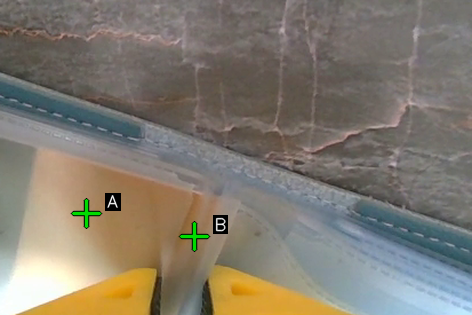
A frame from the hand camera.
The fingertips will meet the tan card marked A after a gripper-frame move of 2.0 centimetres left, 1.5 centimetres up and 0.5 centimetres forward.
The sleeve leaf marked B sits 1.3 centimetres from the gripper's fingertips.
